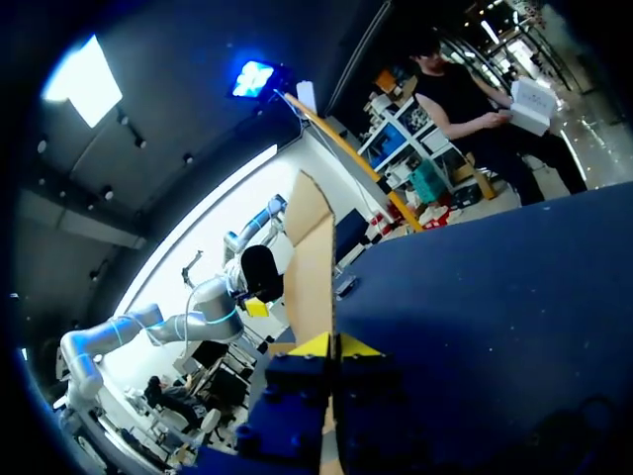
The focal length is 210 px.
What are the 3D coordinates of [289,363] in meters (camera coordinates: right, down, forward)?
(-0.018, 0.046, 0.078)

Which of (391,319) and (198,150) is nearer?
(391,319)

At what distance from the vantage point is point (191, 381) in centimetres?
190.5

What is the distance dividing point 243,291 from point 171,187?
3.52 m

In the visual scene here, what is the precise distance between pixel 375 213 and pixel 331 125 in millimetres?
1884

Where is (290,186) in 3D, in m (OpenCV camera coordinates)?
(-0.687, -1.140, 3.308)

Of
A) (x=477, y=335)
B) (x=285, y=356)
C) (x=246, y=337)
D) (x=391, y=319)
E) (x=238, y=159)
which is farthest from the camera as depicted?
(x=238, y=159)

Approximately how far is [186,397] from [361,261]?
2.70 metres

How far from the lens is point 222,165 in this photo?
111.47 inches

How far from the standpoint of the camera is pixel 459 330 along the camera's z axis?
21.4 cm

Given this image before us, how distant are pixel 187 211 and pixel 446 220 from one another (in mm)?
3677

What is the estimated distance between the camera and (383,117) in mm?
2356

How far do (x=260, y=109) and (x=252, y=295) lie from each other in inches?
141.78

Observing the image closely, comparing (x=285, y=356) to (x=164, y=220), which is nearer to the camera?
(x=285, y=356)

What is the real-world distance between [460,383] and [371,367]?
0.538 ft

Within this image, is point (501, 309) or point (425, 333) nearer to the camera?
point (501, 309)

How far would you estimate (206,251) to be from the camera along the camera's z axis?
282.5cm

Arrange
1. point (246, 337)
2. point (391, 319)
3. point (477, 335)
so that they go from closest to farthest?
point (477, 335) → point (391, 319) → point (246, 337)

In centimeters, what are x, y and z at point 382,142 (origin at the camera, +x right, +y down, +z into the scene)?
(79.4, -174.8, 281.8)

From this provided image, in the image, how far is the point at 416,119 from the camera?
1.99 m

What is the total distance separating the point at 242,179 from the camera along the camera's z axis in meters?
3.10

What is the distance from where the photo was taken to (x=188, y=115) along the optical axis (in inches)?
69.14

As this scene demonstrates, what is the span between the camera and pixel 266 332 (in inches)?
115.61
